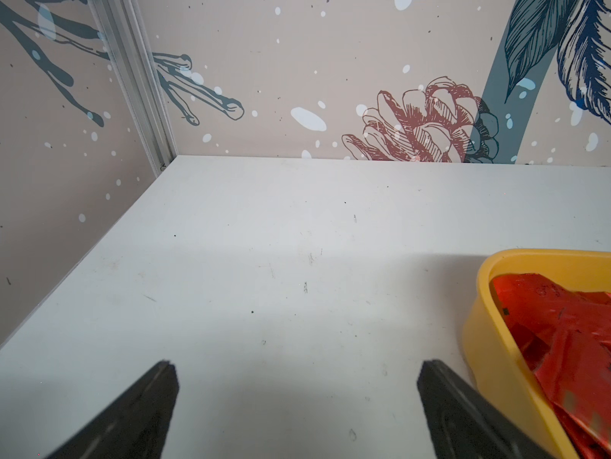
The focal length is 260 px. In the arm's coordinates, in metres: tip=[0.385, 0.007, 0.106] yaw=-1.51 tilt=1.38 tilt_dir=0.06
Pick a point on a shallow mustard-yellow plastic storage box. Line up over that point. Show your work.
Shallow mustard-yellow plastic storage box: at (506, 388)
Spot straight below the gripper: (301, 448)
Gap right in the image ≈ 0.110 m
Gap up in the image ≈ 0.014 m
Image right, in the arm's axes = (cos(yaw), sin(yaw)) = (cos(-1.51), sin(-1.51)) = (0.061, -0.998)
Image up, in the arm's axes = (-sin(yaw), cos(yaw)) = (0.998, 0.061)
Move = gap right × image right + gap up × image up = 0.110 × (0.061, -0.998) + 0.014 × (0.998, 0.061) = (0.021, -0.109) m
New position = tip + move = (0.385, 0.007) + (0.021, -0.109) = (0.406, -0.102) m
Length of the move = √(0.021² + (-0.109)²) = 0.111 m
Already lined up (within 0.02 m)? 0.111 ≥ 0.02, so no
